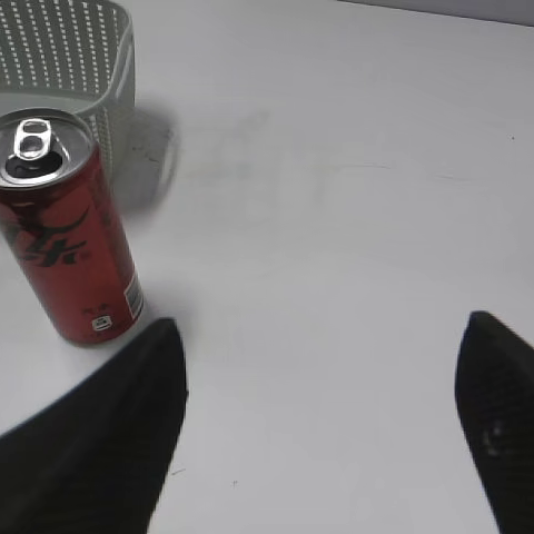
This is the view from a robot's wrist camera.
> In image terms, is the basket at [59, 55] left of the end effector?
Yes.
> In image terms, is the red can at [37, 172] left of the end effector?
Yes.
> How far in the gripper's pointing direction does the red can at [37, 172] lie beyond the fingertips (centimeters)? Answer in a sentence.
Along the gripper's pointing direction, the red can at [37, 172] lies ahead of the fingertips by 12.4 centimeters.
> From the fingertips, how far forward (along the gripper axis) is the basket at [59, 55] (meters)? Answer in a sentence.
Projected onto the approach axis, the distance from the fingertips to the basket at [59, 55] comes to 0.384 meters.
